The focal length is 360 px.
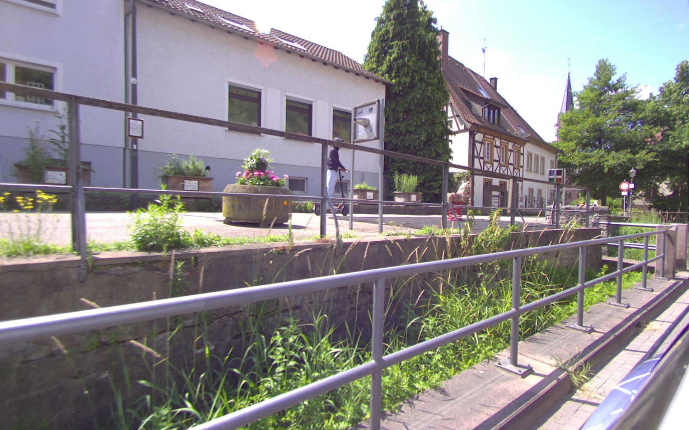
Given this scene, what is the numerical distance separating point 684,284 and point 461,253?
5.43 meters

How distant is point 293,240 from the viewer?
3132mm

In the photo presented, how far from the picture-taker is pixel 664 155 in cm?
3181

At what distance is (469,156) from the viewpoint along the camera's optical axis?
22.9 metres

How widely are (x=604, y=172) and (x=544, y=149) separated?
6.64m

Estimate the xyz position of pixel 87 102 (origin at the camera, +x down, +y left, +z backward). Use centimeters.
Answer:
(-67, 161, -227)

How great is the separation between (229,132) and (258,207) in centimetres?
989

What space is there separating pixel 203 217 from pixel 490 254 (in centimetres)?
438

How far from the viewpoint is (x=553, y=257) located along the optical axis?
22.5 ft

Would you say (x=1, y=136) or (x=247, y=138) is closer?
(x=1, y=136)

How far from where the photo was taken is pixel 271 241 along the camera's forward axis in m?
3.19

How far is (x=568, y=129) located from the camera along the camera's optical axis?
3611 centimetres

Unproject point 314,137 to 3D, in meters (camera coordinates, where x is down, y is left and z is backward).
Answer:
(-0.68, 0.24, -3.41)

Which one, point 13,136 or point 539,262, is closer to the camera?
point 539,262

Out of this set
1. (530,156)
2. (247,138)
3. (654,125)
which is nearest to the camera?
(247,138)

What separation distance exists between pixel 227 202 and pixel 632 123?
41.2m

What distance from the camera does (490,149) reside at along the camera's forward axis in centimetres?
2393

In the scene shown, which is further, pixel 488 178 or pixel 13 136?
pixel 488 178

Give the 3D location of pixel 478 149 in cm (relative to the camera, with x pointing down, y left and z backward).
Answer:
(-383, -901, -2311)

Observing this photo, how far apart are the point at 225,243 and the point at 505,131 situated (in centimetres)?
2593

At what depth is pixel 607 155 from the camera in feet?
106

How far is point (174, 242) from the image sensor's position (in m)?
2.78

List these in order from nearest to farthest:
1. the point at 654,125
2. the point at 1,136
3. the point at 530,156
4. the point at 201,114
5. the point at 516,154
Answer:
the point at 201,114
the point at 1,136
the point at 516,154
the point at 530,156
the point at 654,125
